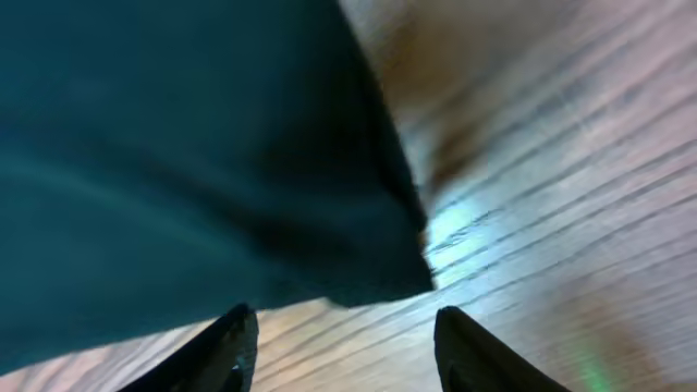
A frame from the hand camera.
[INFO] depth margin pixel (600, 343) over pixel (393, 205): 2.2 cm
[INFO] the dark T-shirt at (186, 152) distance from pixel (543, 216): 11.5 cm
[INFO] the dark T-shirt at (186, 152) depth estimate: 11.2 cm
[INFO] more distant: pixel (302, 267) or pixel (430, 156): pixel (302, 267)
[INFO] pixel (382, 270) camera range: 12.9 cm
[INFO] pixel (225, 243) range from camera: 12.9 cm
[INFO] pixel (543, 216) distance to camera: 11.1 cm
